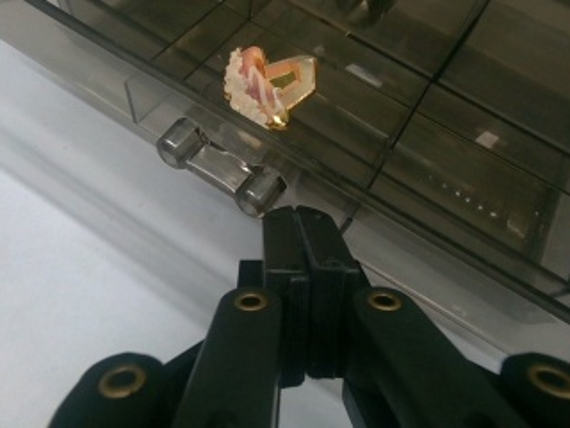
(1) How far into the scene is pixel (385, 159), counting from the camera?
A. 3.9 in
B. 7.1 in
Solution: B.
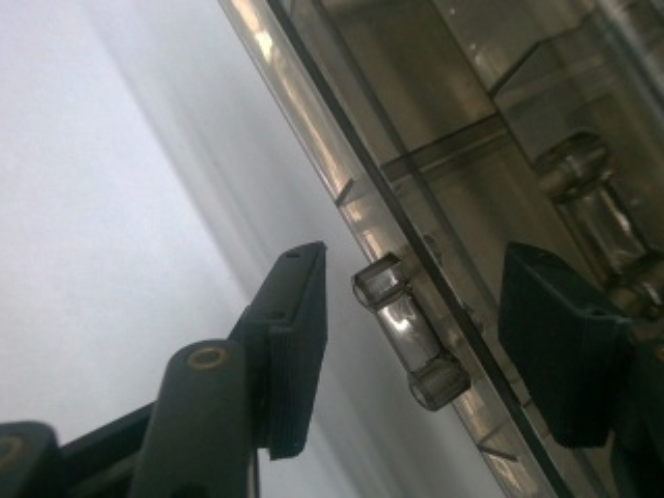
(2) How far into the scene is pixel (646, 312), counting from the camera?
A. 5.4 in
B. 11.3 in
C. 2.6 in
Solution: C.
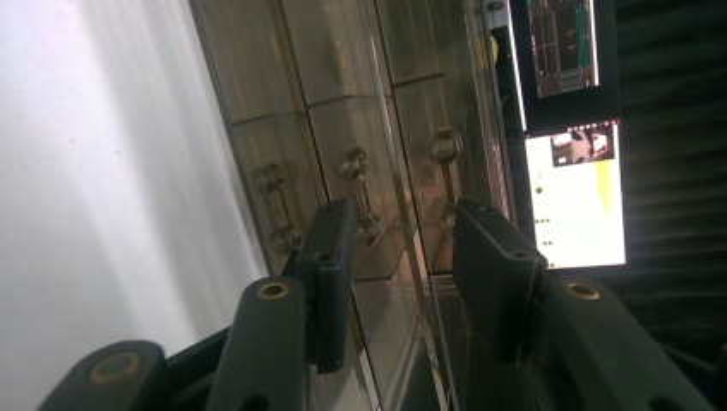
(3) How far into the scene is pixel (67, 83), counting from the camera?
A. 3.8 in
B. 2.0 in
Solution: A.
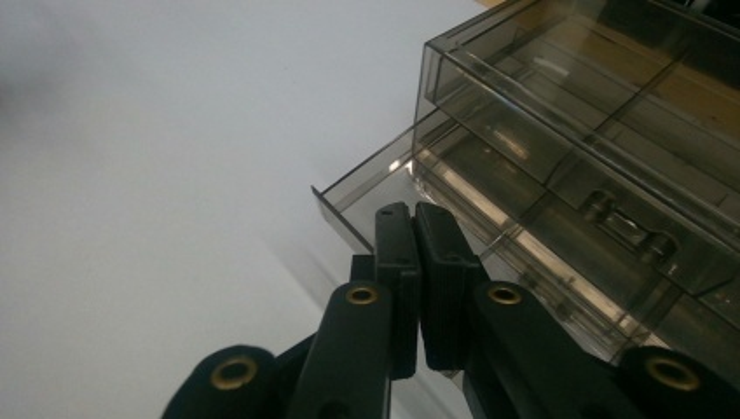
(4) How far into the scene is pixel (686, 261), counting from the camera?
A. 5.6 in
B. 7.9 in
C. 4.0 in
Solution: A.
